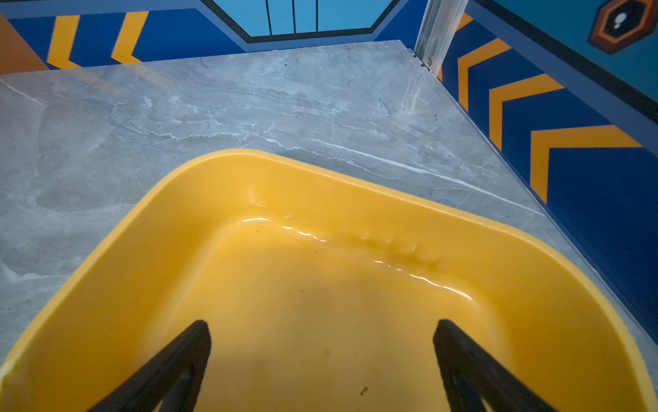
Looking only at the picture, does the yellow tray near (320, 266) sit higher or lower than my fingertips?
higher

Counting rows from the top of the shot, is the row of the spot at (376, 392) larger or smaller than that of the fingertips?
larger

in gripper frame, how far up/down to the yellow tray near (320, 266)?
down: 0.035 m

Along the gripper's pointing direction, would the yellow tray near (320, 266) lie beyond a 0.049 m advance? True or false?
true

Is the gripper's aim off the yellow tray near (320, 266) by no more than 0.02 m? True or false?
false

